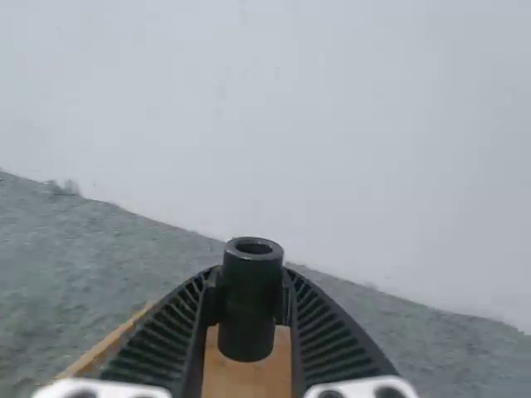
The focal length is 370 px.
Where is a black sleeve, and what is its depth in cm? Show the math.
Pixel: (250, 299)
Edge pixels: (217, 298), (281, 299)
Apparent span = sqrt((281 - 217)^2 + (299 - 298)^2) = 64 px
Real span ≈ 1.9 cm
Distance = focal length * real span / apparent span = 370 * 1.9 / 64 = 11.0 cm
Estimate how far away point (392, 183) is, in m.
0.331
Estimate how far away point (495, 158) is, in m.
0.305
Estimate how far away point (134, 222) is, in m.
0.389
